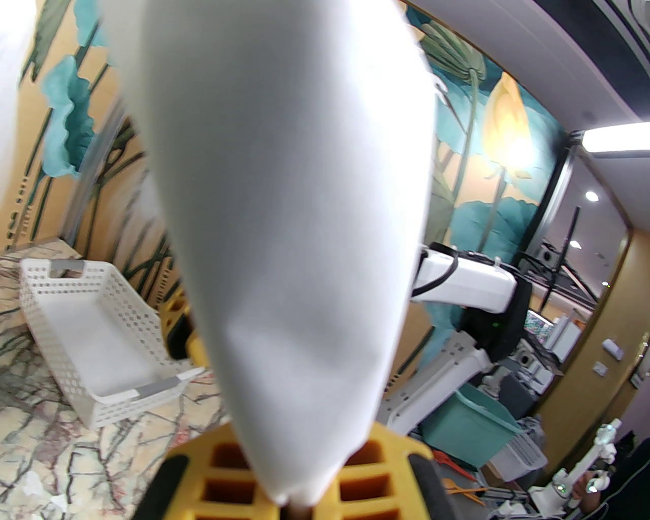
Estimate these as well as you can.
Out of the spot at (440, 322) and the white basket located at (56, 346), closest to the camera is the white basket located at (56, 346).
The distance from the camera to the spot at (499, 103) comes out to 26 inches.
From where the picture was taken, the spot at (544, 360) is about 22 inches away.
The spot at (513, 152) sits 26 inches from the camera.
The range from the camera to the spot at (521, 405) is 103 inches.
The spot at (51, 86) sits 17 inches from the camera.
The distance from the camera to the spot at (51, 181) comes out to 23 inches.
